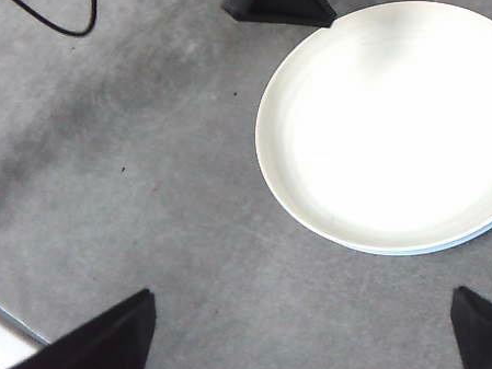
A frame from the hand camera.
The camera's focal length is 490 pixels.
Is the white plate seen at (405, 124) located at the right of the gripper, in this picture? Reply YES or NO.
YES
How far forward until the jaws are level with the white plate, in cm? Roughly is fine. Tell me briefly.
Approx. 26 cm.
